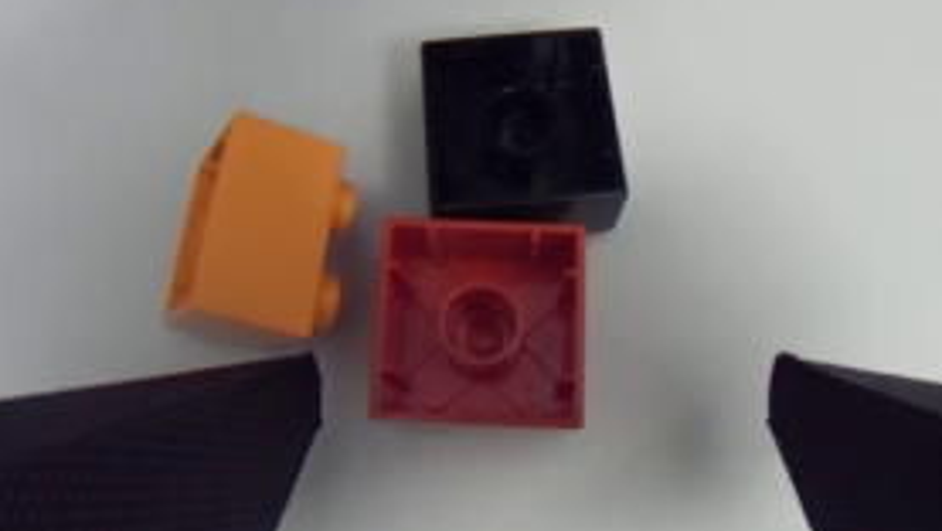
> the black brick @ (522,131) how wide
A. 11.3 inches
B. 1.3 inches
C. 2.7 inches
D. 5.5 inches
B
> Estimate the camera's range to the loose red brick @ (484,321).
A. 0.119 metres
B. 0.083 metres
A
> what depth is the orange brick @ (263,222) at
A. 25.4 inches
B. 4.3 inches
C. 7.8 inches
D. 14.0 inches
B
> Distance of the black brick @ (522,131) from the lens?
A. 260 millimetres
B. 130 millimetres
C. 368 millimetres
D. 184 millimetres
B
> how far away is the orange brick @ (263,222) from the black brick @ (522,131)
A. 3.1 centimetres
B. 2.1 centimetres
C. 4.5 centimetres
C
